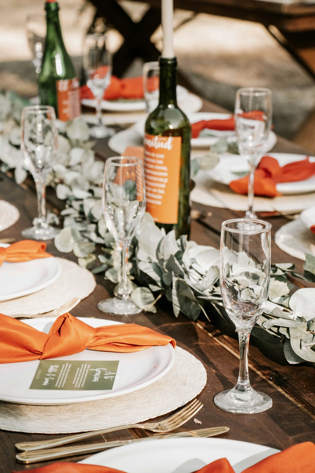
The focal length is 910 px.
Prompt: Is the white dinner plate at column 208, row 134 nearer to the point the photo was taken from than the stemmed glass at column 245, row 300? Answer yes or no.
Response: No

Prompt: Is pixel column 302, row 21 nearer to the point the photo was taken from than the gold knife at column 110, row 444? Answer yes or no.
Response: No

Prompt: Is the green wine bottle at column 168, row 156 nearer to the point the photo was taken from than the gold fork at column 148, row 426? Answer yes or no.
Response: No

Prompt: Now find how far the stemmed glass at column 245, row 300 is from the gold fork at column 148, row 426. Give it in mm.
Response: Approximately 162 millimeters

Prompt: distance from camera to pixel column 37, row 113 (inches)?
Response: Approximately 55.9 inches

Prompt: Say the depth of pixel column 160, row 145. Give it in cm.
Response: Approximately 124.6 centimeters

